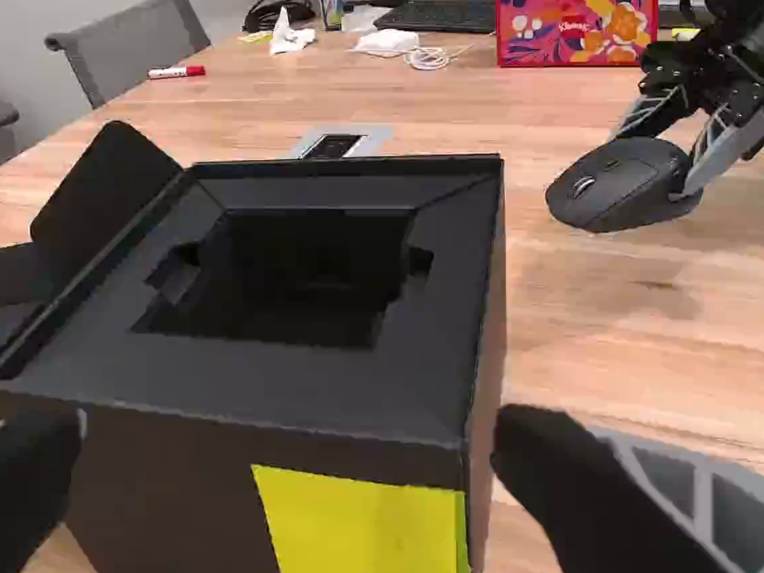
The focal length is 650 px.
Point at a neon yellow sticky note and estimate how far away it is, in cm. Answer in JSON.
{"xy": [347, 536], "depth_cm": 24.9}
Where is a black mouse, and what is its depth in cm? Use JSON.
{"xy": [621, 185], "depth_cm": 41.0}
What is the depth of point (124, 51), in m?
1.358
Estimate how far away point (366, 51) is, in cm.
117.1
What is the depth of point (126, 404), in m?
0.255
